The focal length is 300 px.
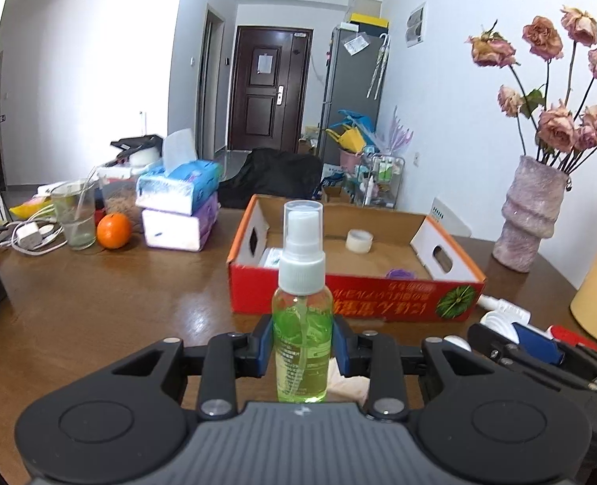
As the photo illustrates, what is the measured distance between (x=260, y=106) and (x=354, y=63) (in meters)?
2.135

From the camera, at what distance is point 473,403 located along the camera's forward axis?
0.053 m

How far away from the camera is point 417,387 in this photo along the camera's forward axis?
0.849 ft

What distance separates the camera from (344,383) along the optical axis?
0.234 metres

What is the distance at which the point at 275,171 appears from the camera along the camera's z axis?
1.733 m

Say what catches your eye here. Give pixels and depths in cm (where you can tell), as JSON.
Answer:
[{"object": "spray bottle", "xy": [302, 333], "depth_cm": 12.8}, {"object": "red cardboard box", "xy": [345, 297], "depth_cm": 33.2}, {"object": "glass", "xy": [74, 214]}, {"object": "brown wooden table", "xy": [108, 301], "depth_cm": 32.5}]

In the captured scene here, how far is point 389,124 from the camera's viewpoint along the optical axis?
2.368 meters

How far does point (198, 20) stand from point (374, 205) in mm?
2673

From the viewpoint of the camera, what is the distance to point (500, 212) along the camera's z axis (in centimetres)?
92.9

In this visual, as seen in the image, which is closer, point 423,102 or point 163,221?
point 163,221

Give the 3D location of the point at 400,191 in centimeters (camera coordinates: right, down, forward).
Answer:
(73.6, -36.9, 202.2)

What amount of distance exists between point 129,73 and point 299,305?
2971 millimetres

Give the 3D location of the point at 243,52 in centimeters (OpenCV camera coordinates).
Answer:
(-86.0, -295.8, 385.3)

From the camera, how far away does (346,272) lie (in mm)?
451

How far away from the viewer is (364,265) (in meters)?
0.476

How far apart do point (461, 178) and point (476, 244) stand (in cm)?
77.6

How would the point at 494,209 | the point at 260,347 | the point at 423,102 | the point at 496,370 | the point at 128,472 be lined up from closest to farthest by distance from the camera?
the point at 128,472 < the point at 496,370 < the point at 260,347 < the point at 494,209 < the point at 423,102

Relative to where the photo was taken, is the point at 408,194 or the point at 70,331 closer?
the point at 70,331
